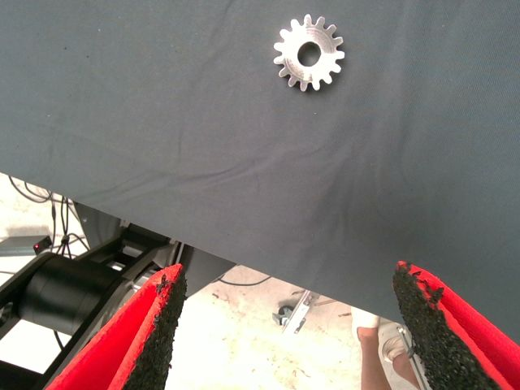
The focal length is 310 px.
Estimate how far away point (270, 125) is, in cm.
27.0
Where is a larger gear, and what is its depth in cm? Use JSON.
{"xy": [311, 32], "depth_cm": 23.2}
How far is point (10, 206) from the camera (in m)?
1.412
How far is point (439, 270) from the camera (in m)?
0.304
